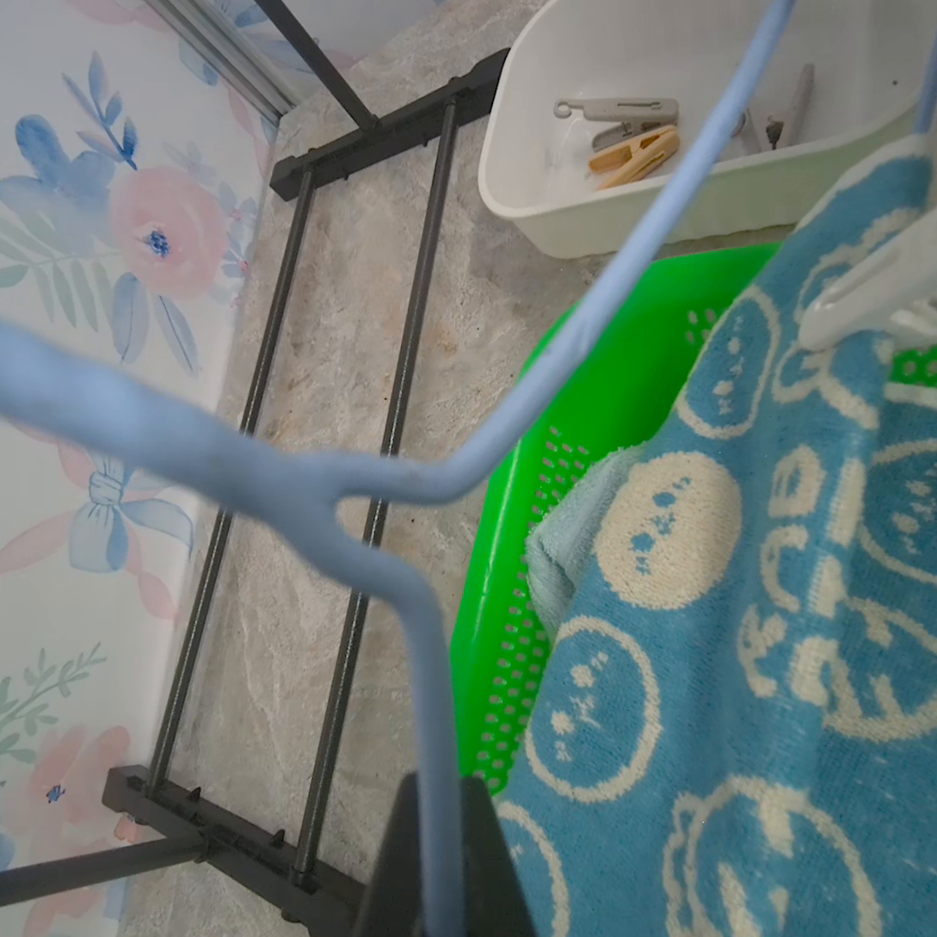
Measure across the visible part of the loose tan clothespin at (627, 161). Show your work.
Actual size ≈ 5.9 cm
Edges: (592, 175), (681, 142)
Apparent size = √((681 − 592)² + (175 − 142)²) = 95 px
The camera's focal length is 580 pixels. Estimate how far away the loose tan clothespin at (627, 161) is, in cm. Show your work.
Distance from the camera = focal length × actual size / apparent size = 580 × 5.9 / 95 = 36.0 cm
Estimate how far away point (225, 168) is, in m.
0.685
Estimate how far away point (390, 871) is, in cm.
7.2
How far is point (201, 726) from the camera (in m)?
0.481
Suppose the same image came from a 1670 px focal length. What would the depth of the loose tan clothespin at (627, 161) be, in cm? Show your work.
Distance from the camera = focal length × actual size / apparent size = 1670 × 5.9 / 95 = 103.7 cm
